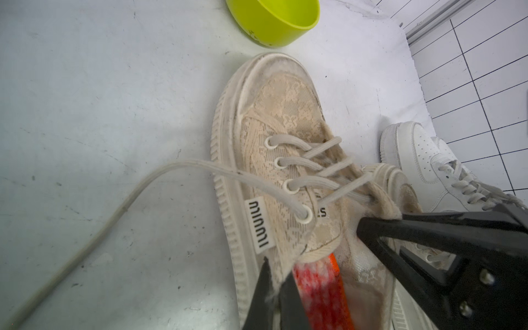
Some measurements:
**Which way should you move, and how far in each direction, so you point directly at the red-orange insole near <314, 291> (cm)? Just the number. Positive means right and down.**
(+2.6, +2.6)

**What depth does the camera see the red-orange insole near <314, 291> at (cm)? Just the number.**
11.1

